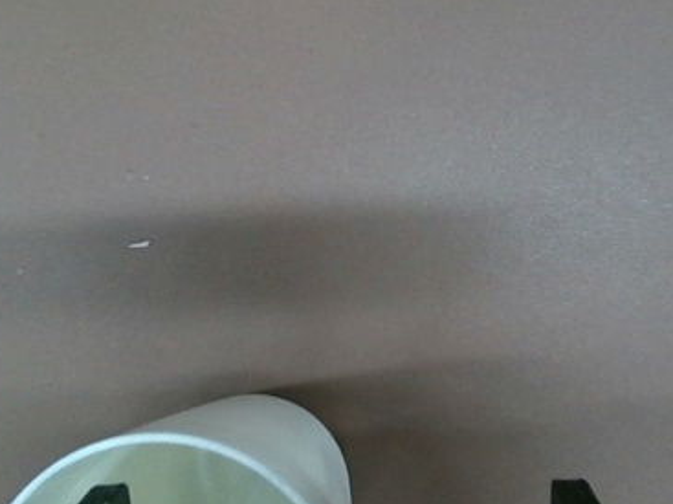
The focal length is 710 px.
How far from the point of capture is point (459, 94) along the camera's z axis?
0.210 metres

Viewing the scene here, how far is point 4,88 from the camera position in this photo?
0.227m

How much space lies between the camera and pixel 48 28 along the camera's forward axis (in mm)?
225

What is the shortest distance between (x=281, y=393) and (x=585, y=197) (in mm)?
109

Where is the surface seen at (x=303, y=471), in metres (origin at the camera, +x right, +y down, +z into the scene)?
(-0.007, 0.047, 0.153)

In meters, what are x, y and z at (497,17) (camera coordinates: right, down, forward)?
(0.048, -0.070, 0.208)

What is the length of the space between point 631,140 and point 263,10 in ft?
0.386

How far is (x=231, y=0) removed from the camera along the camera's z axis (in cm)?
21.7

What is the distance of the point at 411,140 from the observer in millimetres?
212

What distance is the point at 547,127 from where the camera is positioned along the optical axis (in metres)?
0.207

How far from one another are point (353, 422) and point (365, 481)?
0.71 inches

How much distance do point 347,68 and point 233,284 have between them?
74mm

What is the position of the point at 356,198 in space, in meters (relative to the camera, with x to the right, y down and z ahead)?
(0.006, -0.016, 0.214)

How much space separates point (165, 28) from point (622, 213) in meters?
0.149

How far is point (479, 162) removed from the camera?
20.9 centimetres

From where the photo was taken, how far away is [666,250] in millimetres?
203

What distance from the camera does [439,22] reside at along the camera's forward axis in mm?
210

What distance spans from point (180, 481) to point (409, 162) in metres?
0.118
